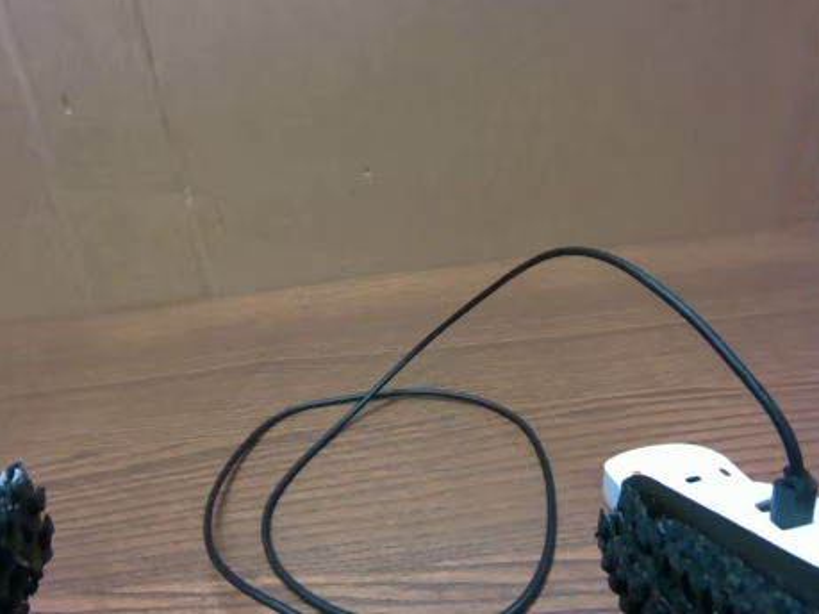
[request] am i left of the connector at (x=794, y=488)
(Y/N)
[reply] Y
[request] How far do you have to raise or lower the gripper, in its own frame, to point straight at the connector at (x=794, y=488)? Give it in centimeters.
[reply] 8.5 down
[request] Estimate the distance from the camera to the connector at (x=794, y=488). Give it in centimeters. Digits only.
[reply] 21.5
